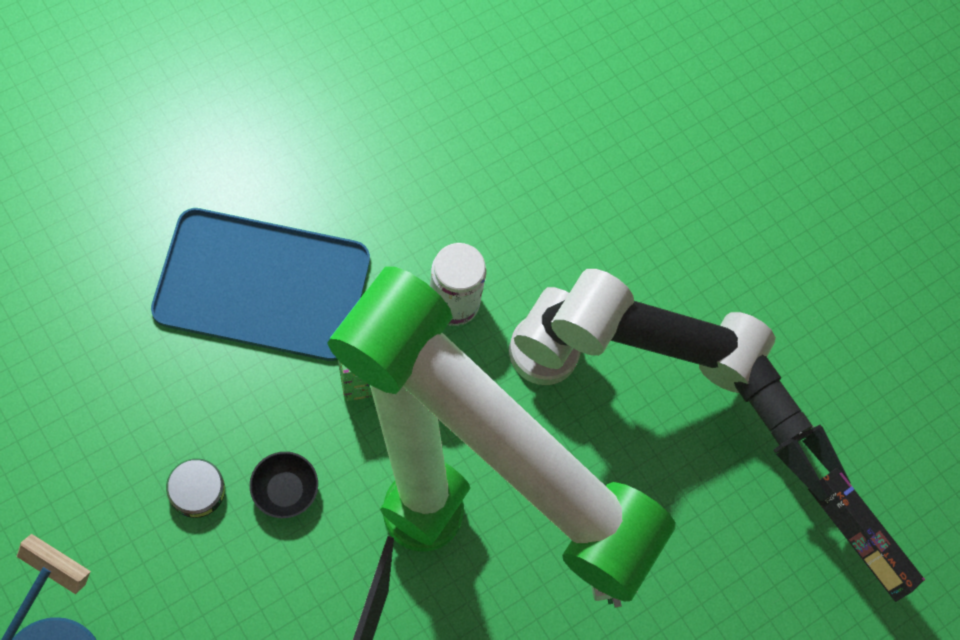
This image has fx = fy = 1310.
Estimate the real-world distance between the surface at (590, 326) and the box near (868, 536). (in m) 0.51 meters
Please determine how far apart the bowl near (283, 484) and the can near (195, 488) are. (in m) 0.13 meters
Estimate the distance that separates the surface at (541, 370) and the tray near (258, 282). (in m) 0.48 meters
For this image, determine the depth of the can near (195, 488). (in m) 1.95 meters
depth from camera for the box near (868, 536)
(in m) 1.90 meters
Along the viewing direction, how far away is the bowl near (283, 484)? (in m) 2.00 meters
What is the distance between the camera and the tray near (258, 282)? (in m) 2.12 meters
